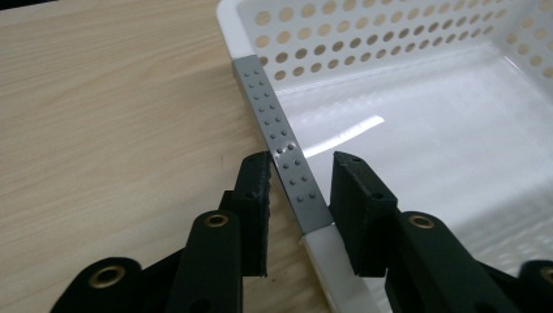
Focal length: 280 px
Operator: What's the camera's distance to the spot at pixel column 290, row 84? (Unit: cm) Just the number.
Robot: 21.4
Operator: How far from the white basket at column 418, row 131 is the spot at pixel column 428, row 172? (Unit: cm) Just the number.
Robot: 3.4
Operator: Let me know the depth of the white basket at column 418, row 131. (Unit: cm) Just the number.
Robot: 21.0
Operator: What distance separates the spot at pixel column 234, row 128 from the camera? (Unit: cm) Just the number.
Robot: 19.7
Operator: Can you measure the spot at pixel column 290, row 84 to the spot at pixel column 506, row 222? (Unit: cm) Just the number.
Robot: 17.2
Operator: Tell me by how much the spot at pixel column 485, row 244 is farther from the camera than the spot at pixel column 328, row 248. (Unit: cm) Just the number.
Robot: 8.4
